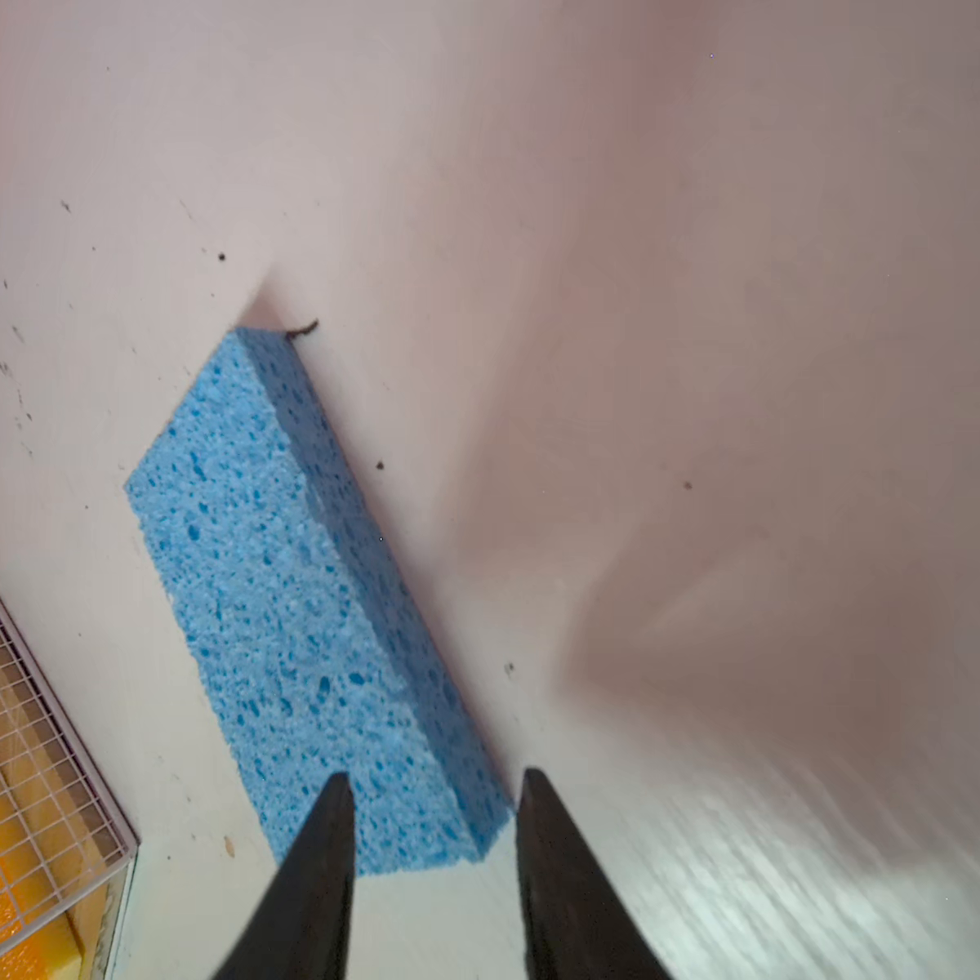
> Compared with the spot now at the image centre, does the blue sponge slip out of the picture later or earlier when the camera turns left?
Later
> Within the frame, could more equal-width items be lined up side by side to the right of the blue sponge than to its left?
Yes
